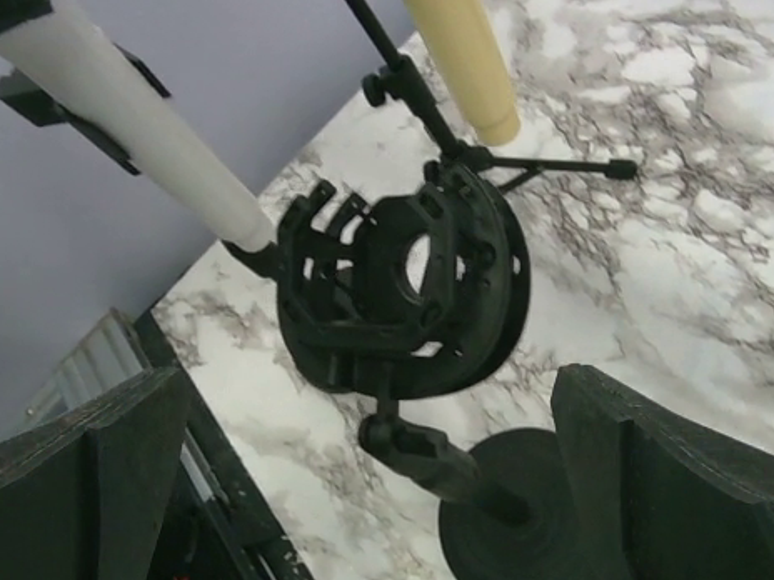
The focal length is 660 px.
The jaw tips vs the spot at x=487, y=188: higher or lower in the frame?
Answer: The jaw tips are lower in the frame.
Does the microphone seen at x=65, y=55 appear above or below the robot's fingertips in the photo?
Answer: The microphone seen at x=65, y=55 appears above the robot's fingertips in the photo.
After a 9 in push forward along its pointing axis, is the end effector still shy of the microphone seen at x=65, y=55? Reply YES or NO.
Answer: NO
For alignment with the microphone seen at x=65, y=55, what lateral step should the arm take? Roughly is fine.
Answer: That's 12 cm to the left.
